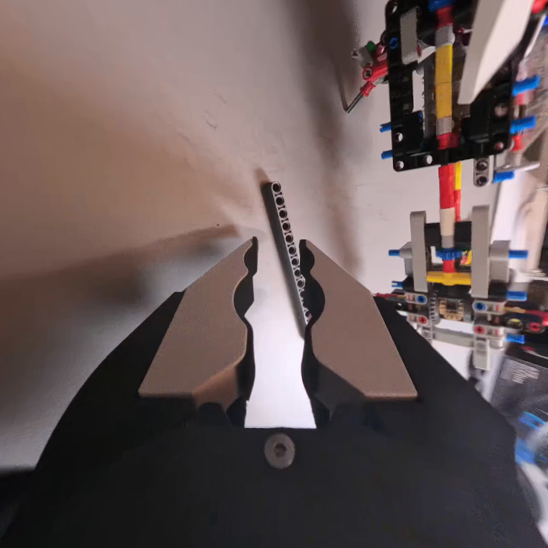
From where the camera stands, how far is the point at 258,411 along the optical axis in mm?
187

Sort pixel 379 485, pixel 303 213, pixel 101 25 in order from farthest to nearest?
1. pixel 303 213
2. pixel 101 25
3. pixel 379 485

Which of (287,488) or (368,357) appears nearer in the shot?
(287,488)

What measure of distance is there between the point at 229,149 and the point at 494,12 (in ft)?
0.411

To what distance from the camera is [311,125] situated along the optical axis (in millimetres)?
170

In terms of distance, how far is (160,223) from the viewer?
13.3 cm

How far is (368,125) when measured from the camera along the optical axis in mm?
197

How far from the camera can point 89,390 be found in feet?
0.217

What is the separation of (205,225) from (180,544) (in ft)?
0.414

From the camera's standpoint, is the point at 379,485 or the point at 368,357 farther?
the point at 368,357

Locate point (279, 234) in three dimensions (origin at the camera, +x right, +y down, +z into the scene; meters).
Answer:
(0.003, -0.027, 0.171)

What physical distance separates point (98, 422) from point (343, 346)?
0.061 metres

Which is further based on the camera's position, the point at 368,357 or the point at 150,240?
the point at 150,240

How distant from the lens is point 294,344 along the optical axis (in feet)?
0.639

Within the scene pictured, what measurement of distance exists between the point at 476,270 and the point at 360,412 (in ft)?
0.437

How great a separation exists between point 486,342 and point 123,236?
0.216 meters

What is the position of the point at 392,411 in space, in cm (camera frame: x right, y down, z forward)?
(2.7, 3.1, 6.0)

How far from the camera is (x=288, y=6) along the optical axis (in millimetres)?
147

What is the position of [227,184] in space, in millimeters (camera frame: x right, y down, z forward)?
(-26, -51, 148)

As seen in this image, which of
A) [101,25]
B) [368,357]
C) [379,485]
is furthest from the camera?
[101,25]

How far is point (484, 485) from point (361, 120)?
0.214m

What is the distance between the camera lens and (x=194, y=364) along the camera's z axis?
71 mm

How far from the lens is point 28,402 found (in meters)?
0.118
